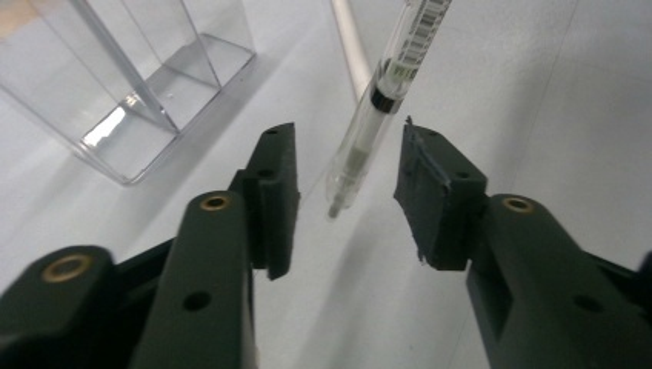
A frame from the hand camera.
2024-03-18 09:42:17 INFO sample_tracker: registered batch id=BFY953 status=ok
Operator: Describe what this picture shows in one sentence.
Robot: A robot gripper's two jaws are open near a clear syringe-like tube with printed markings, with a thin pale stick and a clear divided container behind it on a white surface.
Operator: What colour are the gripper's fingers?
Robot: The gripper's fingers are black.
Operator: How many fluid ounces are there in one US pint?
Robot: 16 fluid ounces
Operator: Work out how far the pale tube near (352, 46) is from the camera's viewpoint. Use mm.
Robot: Approximately 229mm.
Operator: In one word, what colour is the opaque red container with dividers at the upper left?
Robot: Clear
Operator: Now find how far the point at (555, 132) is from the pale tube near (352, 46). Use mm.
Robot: Approximately 136mm.
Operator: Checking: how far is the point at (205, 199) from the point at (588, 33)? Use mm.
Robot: Approximately 276mm.
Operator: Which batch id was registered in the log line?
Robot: BFY953
